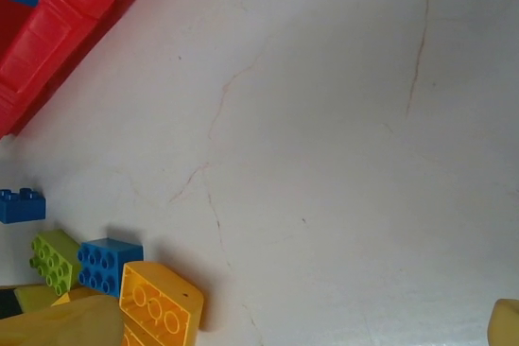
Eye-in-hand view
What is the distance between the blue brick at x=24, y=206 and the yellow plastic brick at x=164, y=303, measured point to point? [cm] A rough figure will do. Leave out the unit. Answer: 21
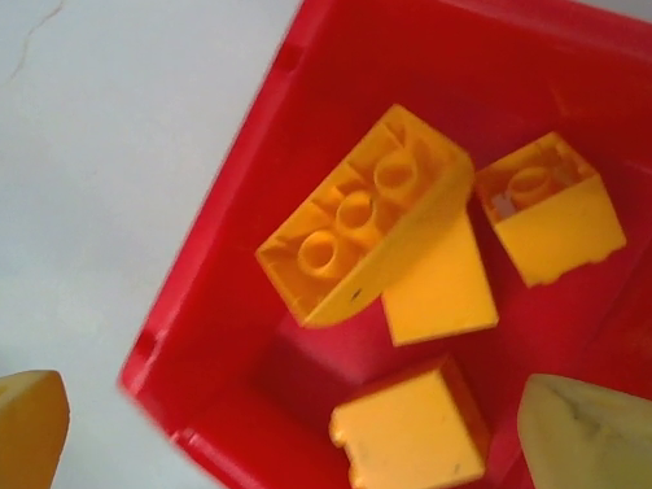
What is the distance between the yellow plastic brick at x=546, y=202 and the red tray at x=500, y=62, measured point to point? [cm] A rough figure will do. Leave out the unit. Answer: 4
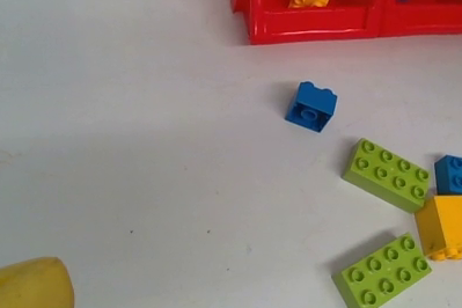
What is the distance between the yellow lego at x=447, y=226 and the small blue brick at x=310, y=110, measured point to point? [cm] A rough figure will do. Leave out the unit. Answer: 13
